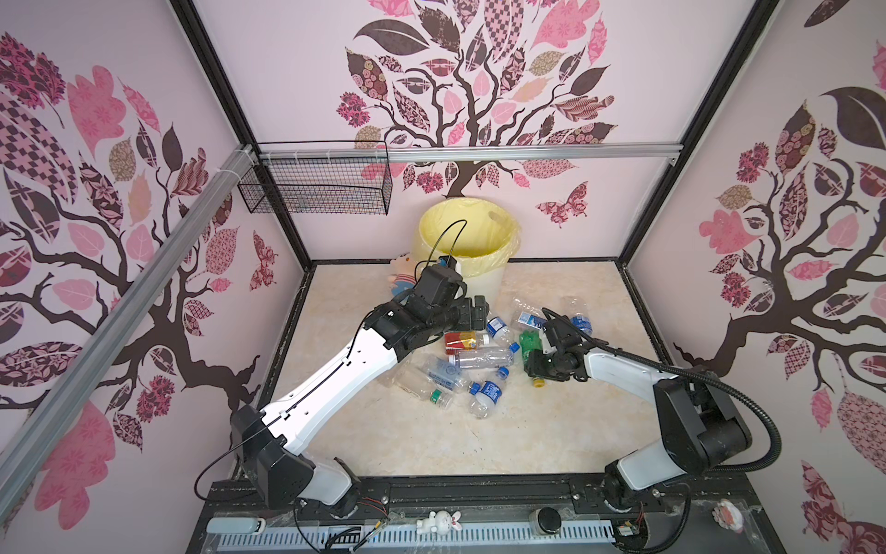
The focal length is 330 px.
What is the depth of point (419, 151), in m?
0.947
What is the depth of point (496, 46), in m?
0.768
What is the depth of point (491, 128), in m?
0.917
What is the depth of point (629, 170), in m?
1.050
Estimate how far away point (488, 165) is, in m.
1.006
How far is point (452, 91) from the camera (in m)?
0.838
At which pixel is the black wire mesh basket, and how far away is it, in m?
(352, 184), 0.810 m
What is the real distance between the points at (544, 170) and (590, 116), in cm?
18.4
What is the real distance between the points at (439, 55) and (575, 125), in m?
0.402
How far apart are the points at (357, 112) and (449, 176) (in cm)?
30.9
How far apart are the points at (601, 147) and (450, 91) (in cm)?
45.1
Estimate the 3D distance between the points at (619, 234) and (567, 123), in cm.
53.4
